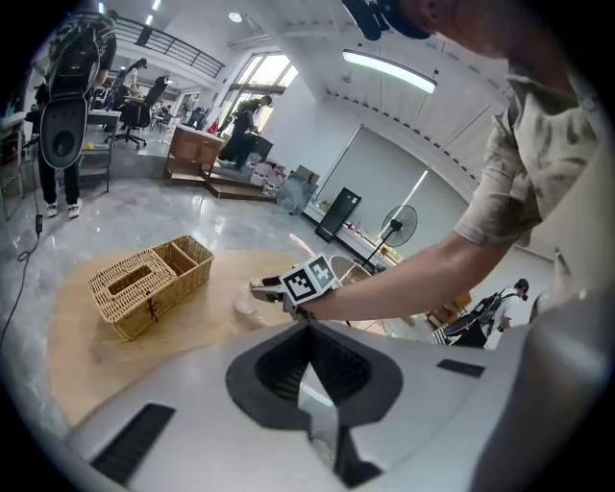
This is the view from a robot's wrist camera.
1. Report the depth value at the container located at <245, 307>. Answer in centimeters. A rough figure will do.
approx. 39 centimeters
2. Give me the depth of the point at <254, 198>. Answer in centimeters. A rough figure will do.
approx. 257 centimeters
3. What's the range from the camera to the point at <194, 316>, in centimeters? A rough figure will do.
approx. 30 centimeters
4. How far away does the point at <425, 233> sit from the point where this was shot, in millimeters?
approx. 2713 millimeters
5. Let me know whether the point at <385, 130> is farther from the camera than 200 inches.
no
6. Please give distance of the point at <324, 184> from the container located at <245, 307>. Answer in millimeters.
approx. 3382 millimeters
